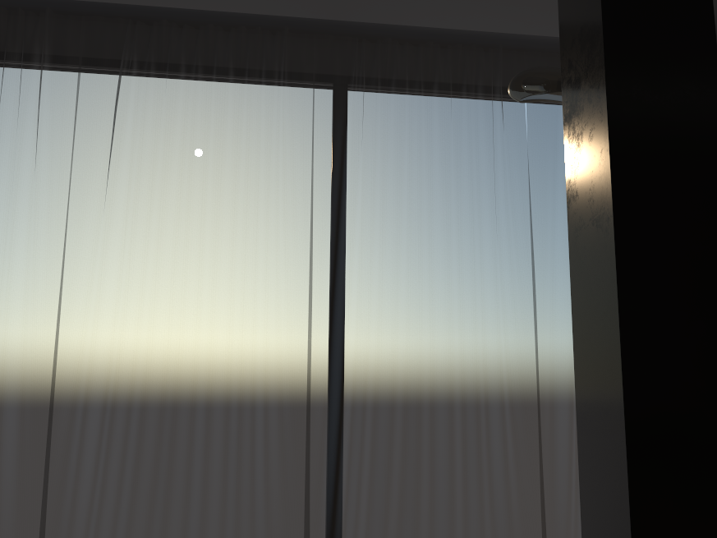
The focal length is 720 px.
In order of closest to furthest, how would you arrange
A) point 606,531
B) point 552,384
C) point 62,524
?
point 606,531
point 62,524
point 552,384

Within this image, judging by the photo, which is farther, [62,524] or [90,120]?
[90,120]

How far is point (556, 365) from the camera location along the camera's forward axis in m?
3.48

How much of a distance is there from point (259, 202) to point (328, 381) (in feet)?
2.98

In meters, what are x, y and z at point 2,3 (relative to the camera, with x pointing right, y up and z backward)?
(-1.64, 1.23, -3.50)

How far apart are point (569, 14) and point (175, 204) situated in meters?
3.12

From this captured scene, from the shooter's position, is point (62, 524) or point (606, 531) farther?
point (62, 524)

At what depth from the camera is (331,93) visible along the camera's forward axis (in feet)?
11.9

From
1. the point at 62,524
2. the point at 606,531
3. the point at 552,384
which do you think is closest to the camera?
the point at 606,531

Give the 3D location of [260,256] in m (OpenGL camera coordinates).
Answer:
(-0.45, 0.06, -3.43)

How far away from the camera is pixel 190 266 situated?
340 cm

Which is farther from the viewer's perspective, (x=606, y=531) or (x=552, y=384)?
(x=552, y=384)

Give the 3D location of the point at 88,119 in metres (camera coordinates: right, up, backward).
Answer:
(-1.25, 0.69, -3.48)

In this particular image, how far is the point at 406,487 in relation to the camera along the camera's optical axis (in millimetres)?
3303

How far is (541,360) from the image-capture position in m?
3.45

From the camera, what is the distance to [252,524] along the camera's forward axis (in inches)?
127

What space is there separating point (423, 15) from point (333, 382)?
1685 mm

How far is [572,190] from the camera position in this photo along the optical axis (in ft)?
1.62

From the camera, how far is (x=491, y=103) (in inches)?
144

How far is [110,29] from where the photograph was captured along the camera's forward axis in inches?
141

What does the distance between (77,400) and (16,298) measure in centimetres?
52

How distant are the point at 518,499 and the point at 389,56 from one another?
7.48ft

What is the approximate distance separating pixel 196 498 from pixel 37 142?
5.76ft
